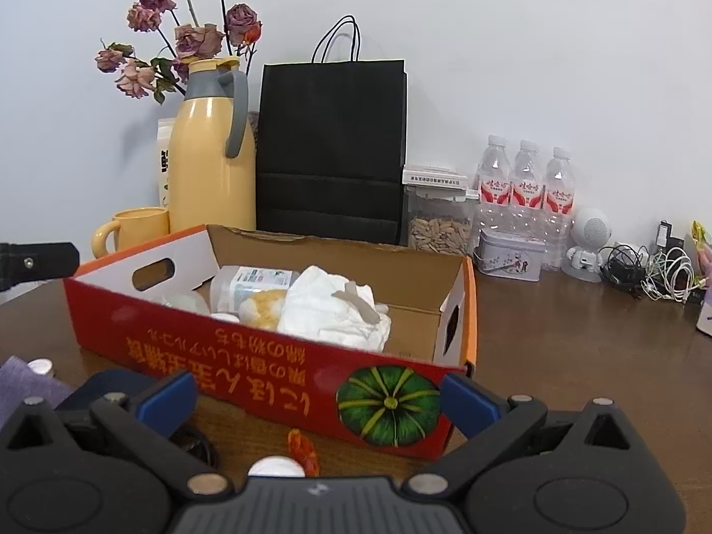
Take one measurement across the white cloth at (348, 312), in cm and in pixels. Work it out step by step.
True size: about 8.1 cm
Opposite edges: (286, 296), (390, 324)
Size in the image = sqrt((390 - 286)^2 + (324 - 296)^2) = 108 px
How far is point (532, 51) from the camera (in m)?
0.52
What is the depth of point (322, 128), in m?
0.59
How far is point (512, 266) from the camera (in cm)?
53.8
